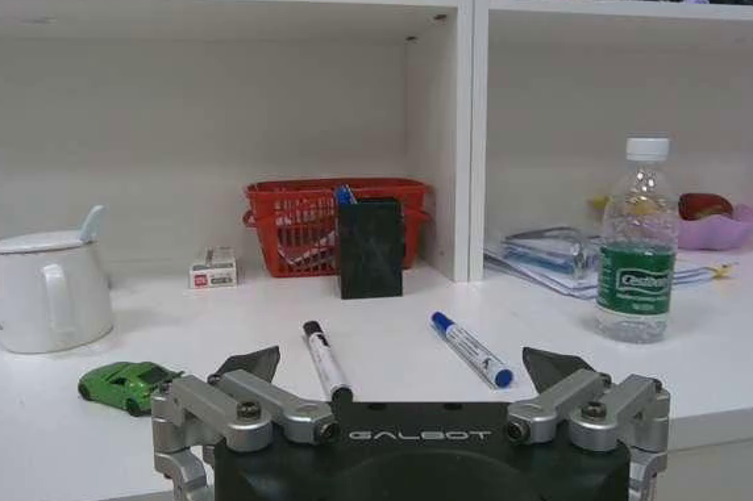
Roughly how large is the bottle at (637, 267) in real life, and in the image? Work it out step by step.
Actual size ~ 17.3 cm
Edge pixels: (632, 342), (646, 139)
Size in pixels = sqrt((646 - 632)**2 + (342 - 139)**2) = 203 px
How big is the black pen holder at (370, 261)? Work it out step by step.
Actual size ~ 11.0 cm
Edge pixels: (370, 200), (370, 297)
Size in pixels = 297 - 200 = 97 px
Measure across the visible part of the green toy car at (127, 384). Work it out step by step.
Actual size ~ 3.0 cm
Edge pixels: (120, 407), (135, 364)
Size in pixels = sqrt((135 - 120)**2 + (407 - 364)**2) = 46 px
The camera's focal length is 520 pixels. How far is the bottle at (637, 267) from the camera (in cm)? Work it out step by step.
Depth = focal length * actual size / size in pixels = 520 * 17.3 / 203 = 44.3 cm
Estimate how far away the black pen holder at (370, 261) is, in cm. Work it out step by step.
Depth = focal length * actual size / size in pixels = 520 * 11.0 / 97 = 59.0 cm
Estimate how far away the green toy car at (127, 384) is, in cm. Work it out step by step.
Depth = focal length * actual size / size in pixels = 520 * 3.0 / 46 = 33.9 cm
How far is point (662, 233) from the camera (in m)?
0.420
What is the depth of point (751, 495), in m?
0.351
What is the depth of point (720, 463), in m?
0.339
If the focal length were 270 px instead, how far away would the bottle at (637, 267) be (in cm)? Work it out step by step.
Depth = focal length * actual size / size in pixels = 270 * 17.3 / 203 = 23.0 cm
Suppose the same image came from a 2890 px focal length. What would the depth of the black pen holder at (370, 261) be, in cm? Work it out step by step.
Depth = focal length * actual size / size in pixels = 2890 * 11.0 / 97 = 327.7 cm
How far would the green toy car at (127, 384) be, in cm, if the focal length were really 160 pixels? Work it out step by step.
Depth = focal length * actual size / size in pixels = 160 * 3.0 / 46 = 10.4 cm
